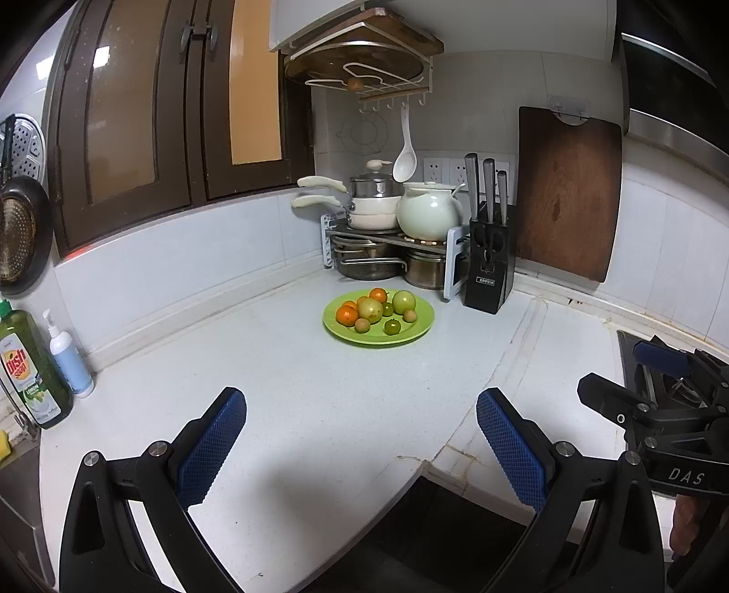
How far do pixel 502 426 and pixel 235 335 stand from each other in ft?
1.785

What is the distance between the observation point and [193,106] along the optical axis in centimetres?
45.7

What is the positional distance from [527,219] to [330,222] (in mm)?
541

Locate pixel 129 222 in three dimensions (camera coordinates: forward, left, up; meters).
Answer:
(0.450, 0.525, 0.196)

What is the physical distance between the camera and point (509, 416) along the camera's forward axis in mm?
84

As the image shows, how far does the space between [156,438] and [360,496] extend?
298mm

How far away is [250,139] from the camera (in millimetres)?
624

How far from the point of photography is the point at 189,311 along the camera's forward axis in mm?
565

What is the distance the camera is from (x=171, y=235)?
49.4 cm

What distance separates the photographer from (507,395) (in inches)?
14.18

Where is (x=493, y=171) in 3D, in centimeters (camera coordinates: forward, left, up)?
(41.6, -23.5, 24.5)

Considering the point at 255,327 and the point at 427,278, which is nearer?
the point at 255,327

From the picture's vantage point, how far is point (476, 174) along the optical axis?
1.458 feet

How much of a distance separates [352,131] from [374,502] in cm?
86.3

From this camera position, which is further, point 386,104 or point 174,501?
point 386,104

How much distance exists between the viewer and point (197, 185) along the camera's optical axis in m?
0.555

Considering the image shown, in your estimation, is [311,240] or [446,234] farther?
[311,240]

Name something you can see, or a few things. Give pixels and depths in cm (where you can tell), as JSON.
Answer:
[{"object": "green plate", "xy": [419, 329], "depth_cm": 50.4}, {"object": "white counter", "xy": [283, 379], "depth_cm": 41.8}, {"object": "knife block", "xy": [490, 265], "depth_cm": 54.2}, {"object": "pot rack", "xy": [451, 257], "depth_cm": 56.5}, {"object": "dish soap bottle", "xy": [34, 370]}, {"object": "fruits", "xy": [376, 310], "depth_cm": 53.0}]
